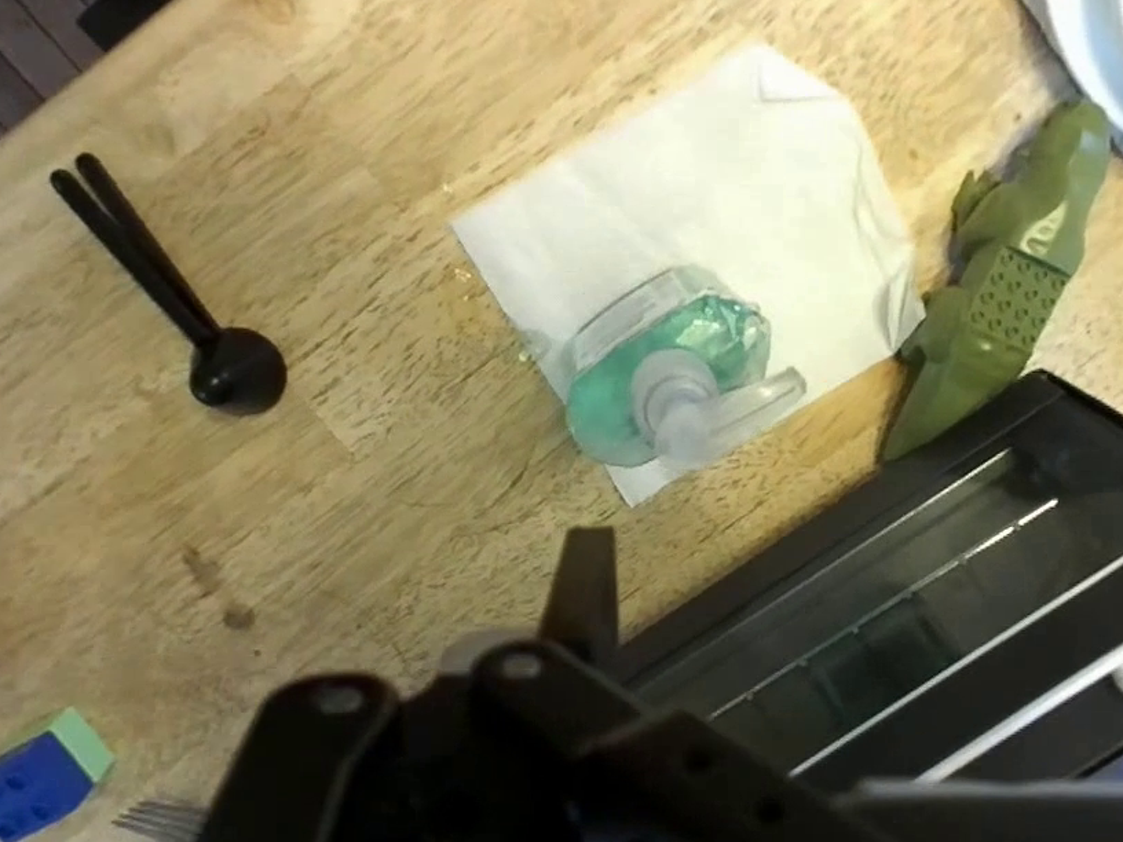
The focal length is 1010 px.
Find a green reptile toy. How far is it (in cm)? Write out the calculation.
Pixel: (1021, 215)
Endpoints: (949, 427), (1060, 108)
Size in pixels = sqrt((1060 - 949)^2 + (427 - 108)^2) = 338 px
True size: about 13.4 cm
Depth = focal length * true size / size in pixels = 1010 * 13.4 / 338 = 40.0 cm
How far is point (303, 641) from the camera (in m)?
0.456
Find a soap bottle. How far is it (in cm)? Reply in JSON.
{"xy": [673, 398], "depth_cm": 29.1}
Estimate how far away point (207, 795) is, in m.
0.471
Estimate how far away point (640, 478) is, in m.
0.447
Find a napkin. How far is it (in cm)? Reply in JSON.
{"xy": [728, 185], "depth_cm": 41.6}
